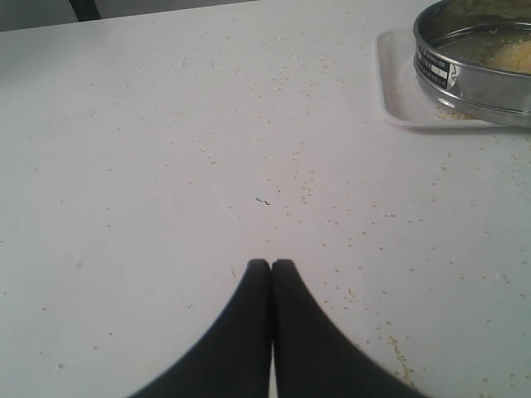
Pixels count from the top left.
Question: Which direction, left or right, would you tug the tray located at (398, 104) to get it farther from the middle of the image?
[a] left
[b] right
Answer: b

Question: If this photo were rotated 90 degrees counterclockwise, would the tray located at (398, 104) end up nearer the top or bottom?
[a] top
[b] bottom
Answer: a

